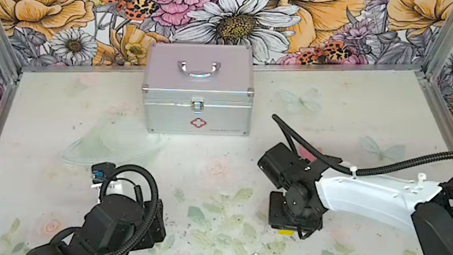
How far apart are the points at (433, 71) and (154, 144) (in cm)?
82.6
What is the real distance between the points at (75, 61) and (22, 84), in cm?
15.7
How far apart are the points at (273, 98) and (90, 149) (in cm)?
49.4
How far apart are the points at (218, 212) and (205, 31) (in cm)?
49.2
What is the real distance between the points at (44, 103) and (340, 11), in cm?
80.6
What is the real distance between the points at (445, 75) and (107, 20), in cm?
94.0
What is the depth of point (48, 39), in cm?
121.1
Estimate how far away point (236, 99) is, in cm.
99.7
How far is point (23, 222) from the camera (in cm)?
94.6
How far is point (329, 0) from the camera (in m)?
1.10
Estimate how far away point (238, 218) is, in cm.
95.1
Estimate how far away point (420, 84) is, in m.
1.24
